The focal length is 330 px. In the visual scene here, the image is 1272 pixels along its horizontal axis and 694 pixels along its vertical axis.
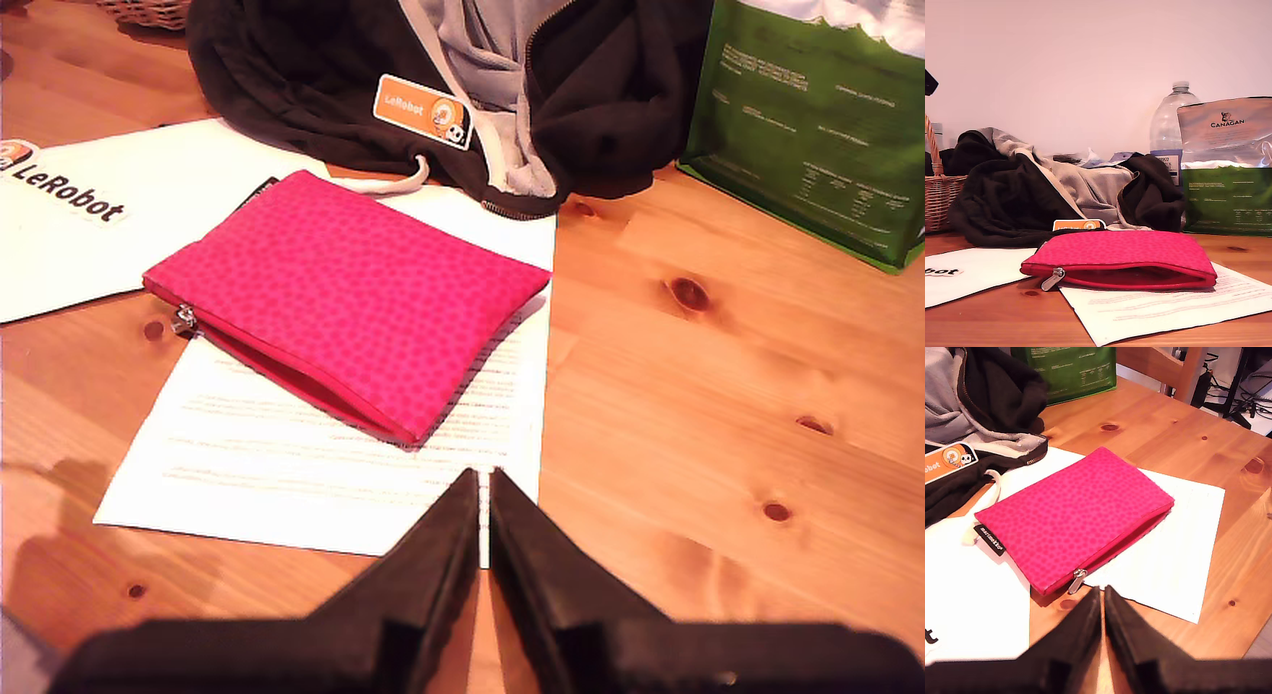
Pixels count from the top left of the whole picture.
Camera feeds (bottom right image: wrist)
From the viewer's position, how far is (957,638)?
30.5 cm

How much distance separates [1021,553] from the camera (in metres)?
0.34

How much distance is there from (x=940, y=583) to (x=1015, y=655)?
0.12 m

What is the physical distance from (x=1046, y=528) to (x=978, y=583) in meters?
0.09

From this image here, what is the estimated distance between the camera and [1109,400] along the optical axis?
0.62 metres

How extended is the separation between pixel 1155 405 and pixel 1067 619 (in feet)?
1.88

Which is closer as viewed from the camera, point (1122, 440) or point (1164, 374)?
point (1122, 440)

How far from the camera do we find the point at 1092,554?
343 millimetres

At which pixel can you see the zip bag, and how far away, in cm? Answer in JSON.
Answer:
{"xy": [1072, 517], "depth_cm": 36.8}

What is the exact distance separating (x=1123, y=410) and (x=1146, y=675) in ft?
1.90

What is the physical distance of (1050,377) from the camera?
565 mm

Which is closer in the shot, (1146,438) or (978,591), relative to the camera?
(978,591)

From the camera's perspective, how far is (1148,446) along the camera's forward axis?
520 mm

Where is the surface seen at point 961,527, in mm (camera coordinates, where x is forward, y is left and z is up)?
(398, 168, -9)

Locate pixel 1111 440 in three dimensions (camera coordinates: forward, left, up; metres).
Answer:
(0.532, -0.020, 0.130)

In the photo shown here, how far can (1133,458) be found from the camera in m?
0.50

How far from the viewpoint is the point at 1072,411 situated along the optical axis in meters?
0.59

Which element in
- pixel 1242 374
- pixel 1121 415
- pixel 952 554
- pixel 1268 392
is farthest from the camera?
pixel 1268 392
